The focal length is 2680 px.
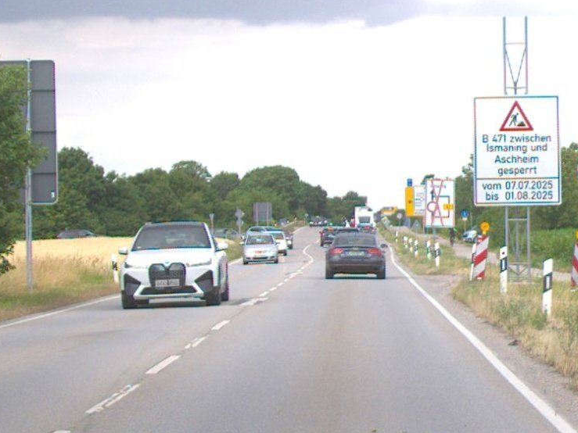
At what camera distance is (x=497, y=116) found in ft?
200

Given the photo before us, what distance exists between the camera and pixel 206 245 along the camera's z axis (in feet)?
176

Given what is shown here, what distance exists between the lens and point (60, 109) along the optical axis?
6587 cm

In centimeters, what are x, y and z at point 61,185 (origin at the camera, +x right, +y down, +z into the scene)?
(-556, -75, 6577)

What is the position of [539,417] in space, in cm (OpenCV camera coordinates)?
(203, 162, 2169)

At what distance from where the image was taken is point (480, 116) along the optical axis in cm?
6131

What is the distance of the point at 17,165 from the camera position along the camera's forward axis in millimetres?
53688

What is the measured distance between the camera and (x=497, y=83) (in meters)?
61.1

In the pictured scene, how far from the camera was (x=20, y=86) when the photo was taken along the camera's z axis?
176 feet

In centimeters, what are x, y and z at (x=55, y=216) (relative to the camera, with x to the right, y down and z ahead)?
(-569, 2, 6541)

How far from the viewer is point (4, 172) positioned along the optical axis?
5346cm

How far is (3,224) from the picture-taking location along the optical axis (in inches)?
2181
